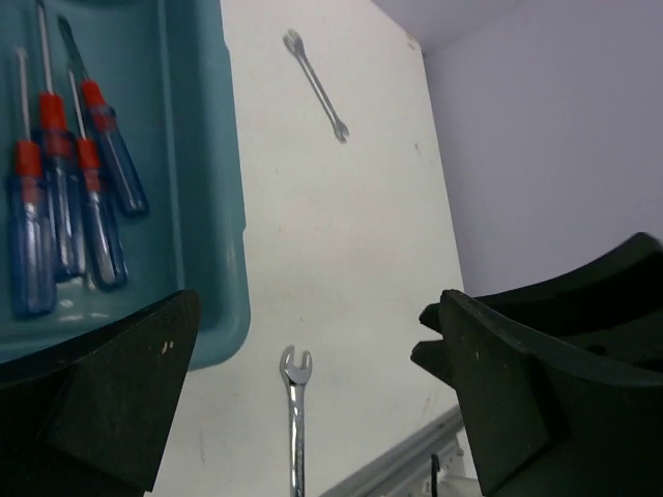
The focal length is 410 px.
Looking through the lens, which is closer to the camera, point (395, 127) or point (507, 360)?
point (507, 360)

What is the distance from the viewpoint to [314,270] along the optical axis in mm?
455

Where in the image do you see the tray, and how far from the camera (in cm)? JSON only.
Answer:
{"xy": [208, 207], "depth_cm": 26.1}

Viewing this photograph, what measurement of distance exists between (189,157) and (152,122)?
48 millimetres

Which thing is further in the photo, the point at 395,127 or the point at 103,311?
the point at 395,127

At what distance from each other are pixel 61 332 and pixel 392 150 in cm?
54.3

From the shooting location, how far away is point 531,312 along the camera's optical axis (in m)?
0.214

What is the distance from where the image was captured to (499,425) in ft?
0.322

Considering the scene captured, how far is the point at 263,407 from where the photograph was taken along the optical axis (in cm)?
36.3

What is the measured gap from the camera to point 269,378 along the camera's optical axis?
37.5cm

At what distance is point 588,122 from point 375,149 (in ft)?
1.255

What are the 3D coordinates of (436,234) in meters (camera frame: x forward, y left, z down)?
(0.735, -0.186, -0.036)

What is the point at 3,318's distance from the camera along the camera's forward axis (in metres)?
0.216

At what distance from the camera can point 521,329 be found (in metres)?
0.101

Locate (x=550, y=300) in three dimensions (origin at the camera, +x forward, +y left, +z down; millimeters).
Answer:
(209, -112, 24)

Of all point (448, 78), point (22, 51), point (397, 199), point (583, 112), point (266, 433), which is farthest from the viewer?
point (448, 78)

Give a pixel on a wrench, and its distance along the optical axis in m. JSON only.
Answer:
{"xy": [295, 414], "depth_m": 0.390}

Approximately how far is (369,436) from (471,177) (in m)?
0.546

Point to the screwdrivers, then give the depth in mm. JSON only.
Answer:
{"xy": [73, 197], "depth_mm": 258}

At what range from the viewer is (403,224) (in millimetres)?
644
